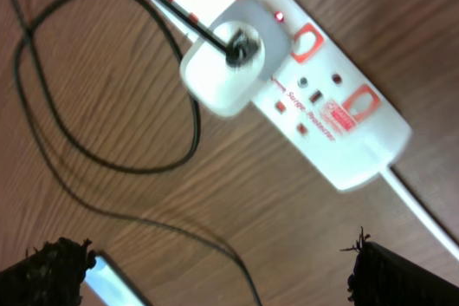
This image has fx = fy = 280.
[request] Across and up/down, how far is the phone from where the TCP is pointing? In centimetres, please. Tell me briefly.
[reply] 16.5 cm to the left and 25.8 cm down should do it.
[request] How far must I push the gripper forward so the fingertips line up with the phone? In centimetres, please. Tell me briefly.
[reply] Around 21.1 cm to go.
